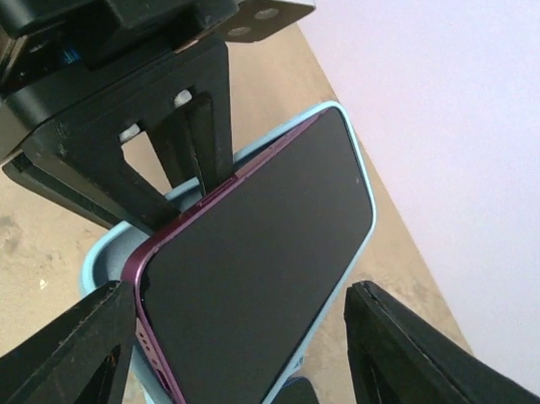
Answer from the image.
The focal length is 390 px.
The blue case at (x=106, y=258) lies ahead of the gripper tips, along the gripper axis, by 0.8 inches.
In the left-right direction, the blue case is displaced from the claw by 1.6 inches left.
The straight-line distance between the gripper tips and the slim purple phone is 1.1 inches.
